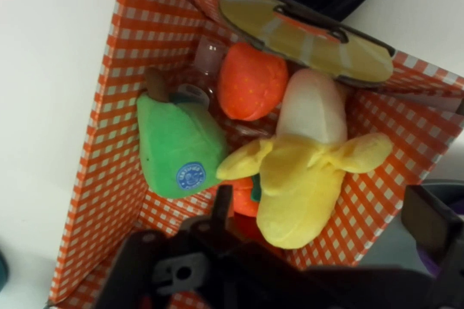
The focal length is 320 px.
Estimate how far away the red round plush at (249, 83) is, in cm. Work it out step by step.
True span: about 4.4 cm
Endpoints: (220, 74), (283, 95)
Span in the image = sqrt((283 - 220)^2 + (95 - 74)^2) = 66 px
Depth = focal length * true span / span in the image = 320 * 4.4 / 66 = 21.3 cm
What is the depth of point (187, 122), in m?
0.190
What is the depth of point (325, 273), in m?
0.094
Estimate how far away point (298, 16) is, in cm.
14.8
